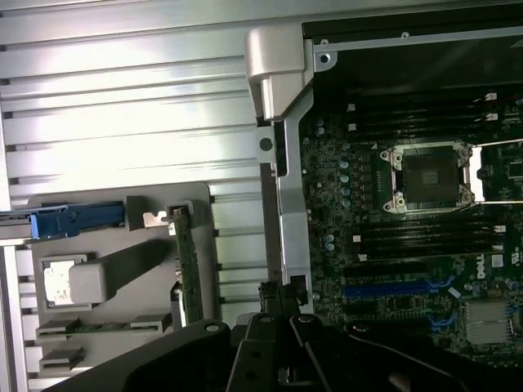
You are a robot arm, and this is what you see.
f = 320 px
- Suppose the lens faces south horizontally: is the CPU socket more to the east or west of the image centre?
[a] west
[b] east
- a
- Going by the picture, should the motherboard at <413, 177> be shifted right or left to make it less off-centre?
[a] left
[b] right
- a
